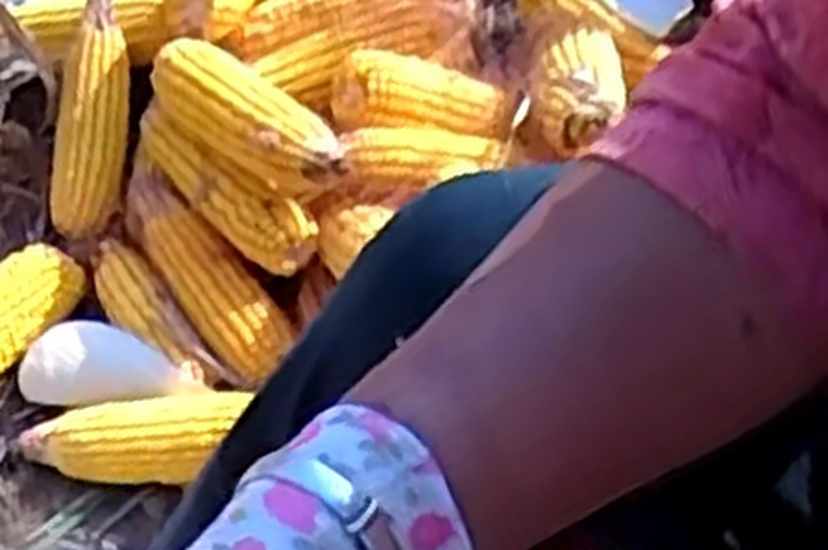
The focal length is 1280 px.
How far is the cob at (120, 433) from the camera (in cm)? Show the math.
Endpoints: (17, 442), (235, 423)
Physical size ≈ 14.6 cm
Size in pixels = √((235 − 17)² + (442 − 423)²) = 219 px
Distance from the camera = focal length × physical size ÷ size in pixels = 1280 × 14.6 ÷ 219 = 85.3 cm
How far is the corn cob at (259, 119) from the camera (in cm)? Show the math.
Endpoints: (156, 55), (337, 184)
Physical size ≈ 14.8 cm
Size in pixels = √((337 − 156)² + (184 − 55)²) = 222 px
Distance from the camera = focal length × physical size ÷ size in pixels = 1280 × 14.8 ÷ 222 = 85.3 cm
